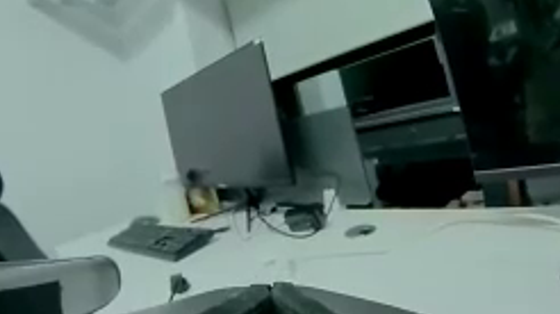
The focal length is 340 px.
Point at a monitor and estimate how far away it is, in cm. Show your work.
Pixel: (221, 117)
Endpoints: (210, 67), (238, 186)
Size in pixels = sqrt((238 - 210)**2 + (186 - 67)**2) = 122 px
Actual size ~ 34.6 cm
Depth = focal length * actual size / size in pixels = 340 * 34.6 / 122 = 96.4 cm
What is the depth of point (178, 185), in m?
1.143
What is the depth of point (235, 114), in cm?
90.2
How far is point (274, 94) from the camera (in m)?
0.790
